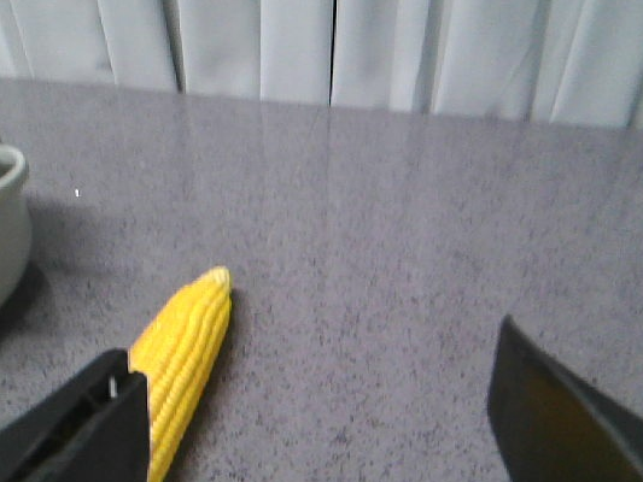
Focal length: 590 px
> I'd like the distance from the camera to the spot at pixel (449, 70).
70.2 centimetres.
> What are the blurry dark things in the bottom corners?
gripper fingers
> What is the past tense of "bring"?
brought
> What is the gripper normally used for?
grasping objects
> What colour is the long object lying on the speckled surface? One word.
Yellow
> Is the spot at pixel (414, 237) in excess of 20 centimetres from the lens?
yes
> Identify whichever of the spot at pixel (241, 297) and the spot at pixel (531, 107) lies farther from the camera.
The spot at pixel (531, 107) is further.
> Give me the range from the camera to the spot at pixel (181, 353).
Roughly 33.6 centimetres from the viewpoint.
